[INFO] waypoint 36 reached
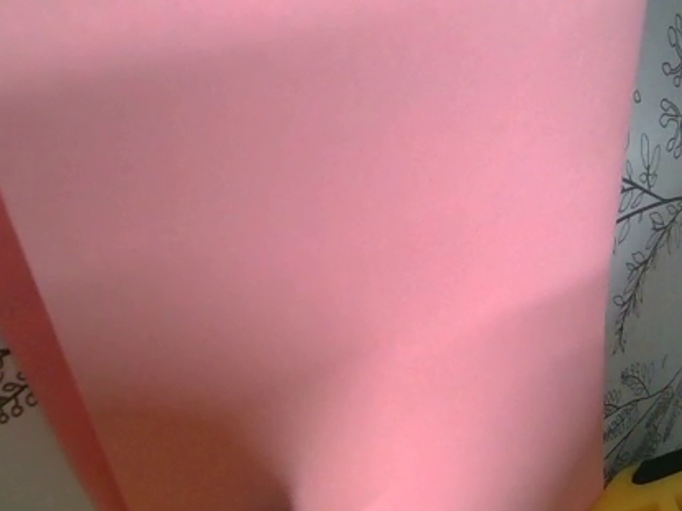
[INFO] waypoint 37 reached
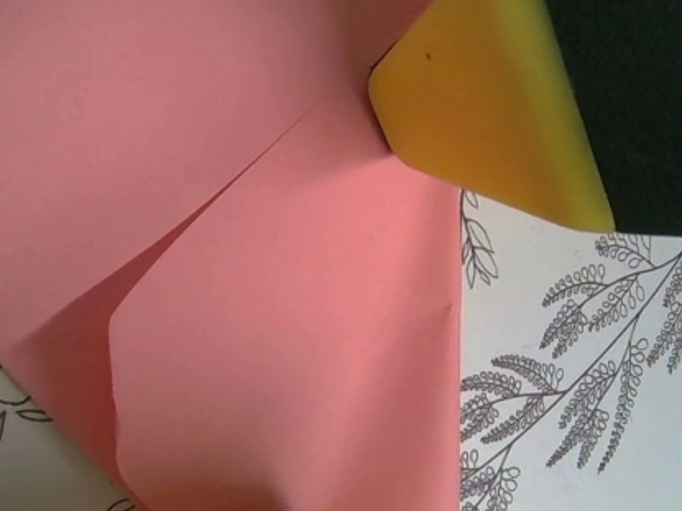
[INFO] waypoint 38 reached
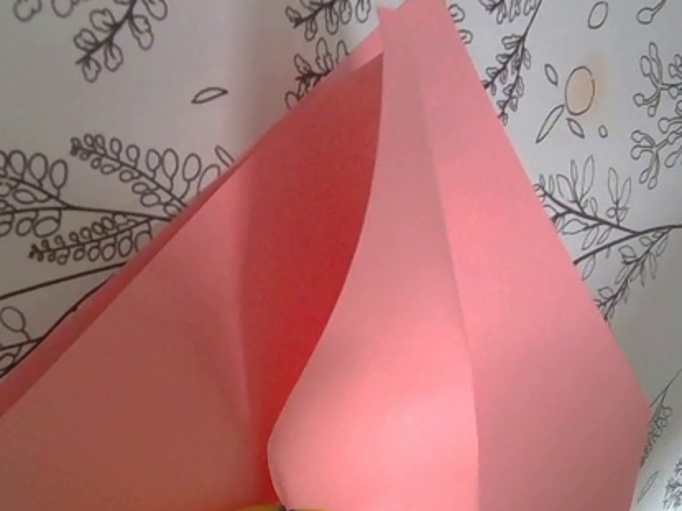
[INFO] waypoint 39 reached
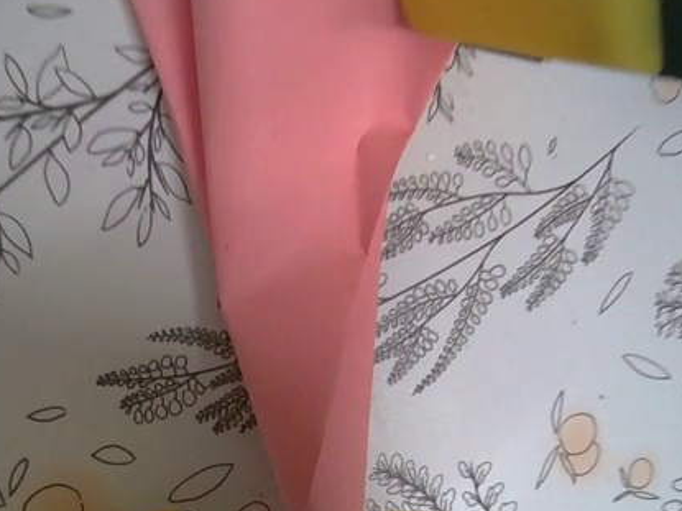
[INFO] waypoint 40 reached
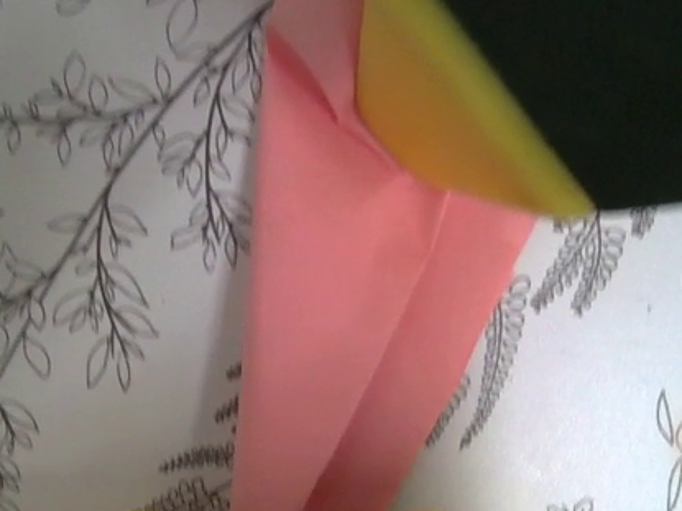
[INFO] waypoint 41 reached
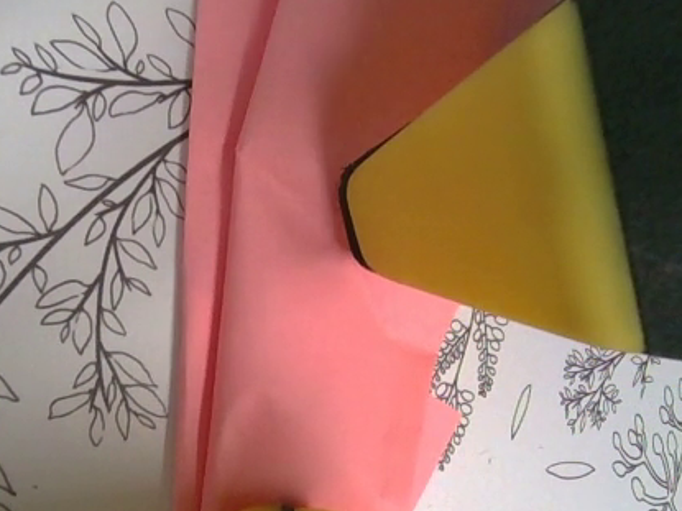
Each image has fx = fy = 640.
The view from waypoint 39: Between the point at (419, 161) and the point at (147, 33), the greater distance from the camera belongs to the point at (419, 161).
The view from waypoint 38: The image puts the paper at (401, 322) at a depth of 10.5 centimeters.
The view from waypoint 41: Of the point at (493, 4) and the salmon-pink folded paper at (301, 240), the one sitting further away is the point at (493, 4).
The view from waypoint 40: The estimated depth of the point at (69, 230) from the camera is 10.0 centimeters.
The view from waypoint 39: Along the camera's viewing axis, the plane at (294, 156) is 10.1 centimeters out.
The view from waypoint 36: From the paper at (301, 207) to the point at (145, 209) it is 2.1 centimeters.
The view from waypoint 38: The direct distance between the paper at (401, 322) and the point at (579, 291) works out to 5.2 centimeters.
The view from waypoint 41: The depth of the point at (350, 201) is 9.2 centimeters.
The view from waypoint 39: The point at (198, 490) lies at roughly 10.0 centimeters from the camera.
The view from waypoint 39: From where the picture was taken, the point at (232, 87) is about 9.4 centimeters away.
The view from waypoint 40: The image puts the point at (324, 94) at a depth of 9.9 centimeters.
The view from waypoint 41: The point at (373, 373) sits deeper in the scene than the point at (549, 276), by 3.5 centimeters.
